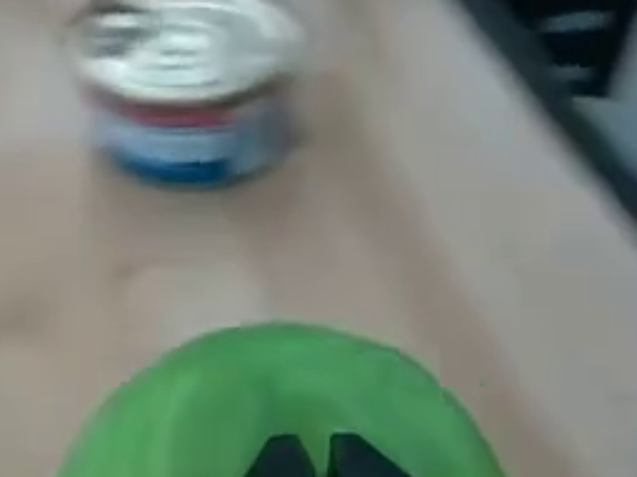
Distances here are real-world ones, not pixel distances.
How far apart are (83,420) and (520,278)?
15.4 centimetres

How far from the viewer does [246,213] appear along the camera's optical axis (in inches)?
11.92

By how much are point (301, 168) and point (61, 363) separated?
0.403 feet

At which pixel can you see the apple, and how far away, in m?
[266,403], 0.120 m

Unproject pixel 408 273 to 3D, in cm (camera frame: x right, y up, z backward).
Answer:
(3.0, -1.3, -28.5)

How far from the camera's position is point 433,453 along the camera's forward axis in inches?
4.60

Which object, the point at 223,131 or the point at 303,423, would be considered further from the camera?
the point at 223,131

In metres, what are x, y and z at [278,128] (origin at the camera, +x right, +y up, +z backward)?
(-0.017, 0.042, -0.322)

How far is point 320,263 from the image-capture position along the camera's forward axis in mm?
287

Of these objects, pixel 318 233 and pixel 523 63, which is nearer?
pixel 318 233

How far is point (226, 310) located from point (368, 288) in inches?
1.94

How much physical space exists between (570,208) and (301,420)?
220mm

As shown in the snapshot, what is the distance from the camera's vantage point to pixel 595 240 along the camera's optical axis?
0.301 metres

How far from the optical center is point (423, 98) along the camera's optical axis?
14.11 inches

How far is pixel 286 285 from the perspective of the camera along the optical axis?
0.912 feet

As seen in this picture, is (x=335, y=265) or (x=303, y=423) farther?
(x=335, y=265)

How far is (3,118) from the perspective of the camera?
1.108ft

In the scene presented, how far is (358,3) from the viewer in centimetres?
41.2
